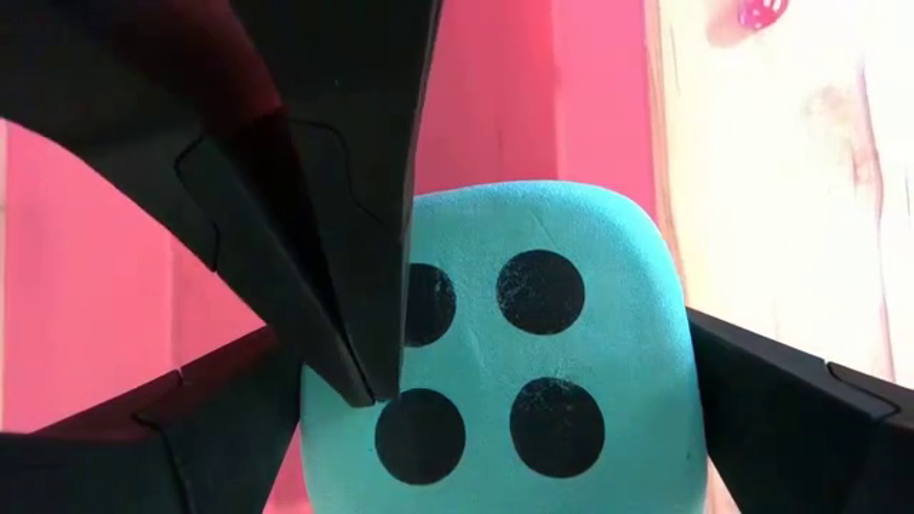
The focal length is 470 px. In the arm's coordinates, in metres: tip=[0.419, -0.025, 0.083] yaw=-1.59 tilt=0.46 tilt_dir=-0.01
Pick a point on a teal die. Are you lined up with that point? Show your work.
Teal die: at (499, 373)
Spot straight below the gripper: (499, 334)
Offset right in the image ~ -0.002 m
Offset up in the image ~ -0.006 m
Image right, in the arm's axes = (cos(yaw), sin(yaw)) = (cos(-1.59), sin(-1.59)) = (-0.019, -1.000)
Image up, in the arm's axes = (-sin(yaw), cos(yaw)) = (1.000, -0.019)
Move = offset right * image right + offset up * image up = -0.002 * (-0.019, -1.000) + (-0.006) * (1.000, -0.019) = (-0.006, 0.002) m
New position = tip + move = (0.419, -0.025) + (-0.006, 0.002) = (0.413, -0.023) m
Length of the move = sqrt((-0.006)**2 + 0.002**2) = 0.006 m
Lined up (within 0.02 m)? 0.006 < 0.02, so yes
